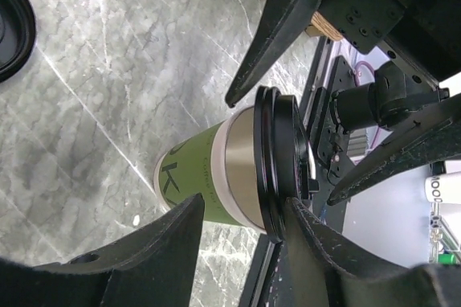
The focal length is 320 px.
- What's the approach-axis offset to the black lid at [17, 13] from the fingertips?
- approx. 110 millimeters
- What lateral offset do the fingertips have to make up to be aligned with the black lid at [17, 13]?
- 142 millimeters to the left
